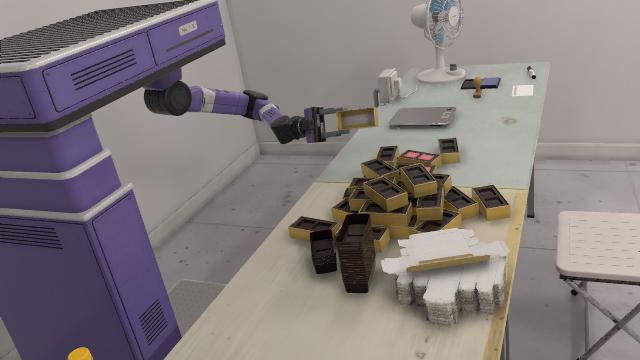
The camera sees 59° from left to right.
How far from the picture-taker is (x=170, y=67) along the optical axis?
156.3cm

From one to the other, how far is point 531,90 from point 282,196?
166.5 cm

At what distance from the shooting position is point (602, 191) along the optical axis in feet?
9.459

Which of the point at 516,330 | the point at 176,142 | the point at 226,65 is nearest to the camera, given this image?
the point at 516,330

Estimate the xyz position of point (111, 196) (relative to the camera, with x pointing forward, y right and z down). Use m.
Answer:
(1.375, -0.502, 0.040)

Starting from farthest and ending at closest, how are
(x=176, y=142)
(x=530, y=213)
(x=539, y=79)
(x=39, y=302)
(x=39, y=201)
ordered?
1. (x=176, y=142)
2. (x=530, y=213)
3. (x=539, y=79)
4. (x=39, y=302)
5. (x=39, y=201)

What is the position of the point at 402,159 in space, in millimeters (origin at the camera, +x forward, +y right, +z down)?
(1736, 251, -62)

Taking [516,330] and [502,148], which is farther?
[516,330]

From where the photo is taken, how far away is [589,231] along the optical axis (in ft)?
6.273

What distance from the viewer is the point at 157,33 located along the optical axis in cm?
150.0

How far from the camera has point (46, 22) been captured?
2417mm

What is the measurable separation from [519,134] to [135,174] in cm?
193.9

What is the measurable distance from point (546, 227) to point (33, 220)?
218.3 cm

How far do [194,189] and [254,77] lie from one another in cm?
90.5

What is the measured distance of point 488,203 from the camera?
4.669 ft

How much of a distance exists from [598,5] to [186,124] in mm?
2283

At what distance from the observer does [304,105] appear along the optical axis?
376.5cm

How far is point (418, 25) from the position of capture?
2.443 meters

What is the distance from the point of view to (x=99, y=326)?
147.3 centimetres

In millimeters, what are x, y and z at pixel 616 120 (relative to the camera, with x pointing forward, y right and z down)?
(3072, 1596, -320)

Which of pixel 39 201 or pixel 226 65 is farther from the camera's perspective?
pixel 226 65

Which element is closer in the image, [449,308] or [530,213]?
[449,308]

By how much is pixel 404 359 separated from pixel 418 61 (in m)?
2.561
